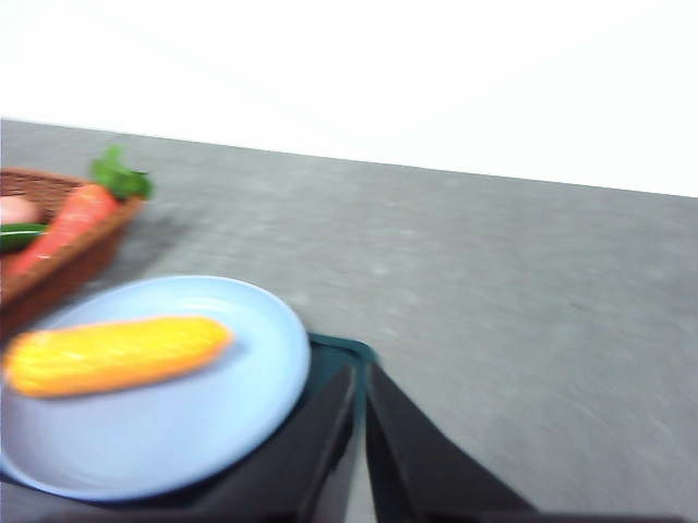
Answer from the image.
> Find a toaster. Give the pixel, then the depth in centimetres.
I can't tell, because I don't see any toaster.
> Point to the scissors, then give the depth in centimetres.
The camera can't see the scissors from here.
> Depth to the corn at (116, 354), please. Tell me briefly.
32 centimeters from the camera.
> How far from the point at (454, 459) is the point at (678, 67)? Tell me briefly.
About 65 centimeters, straight-line.
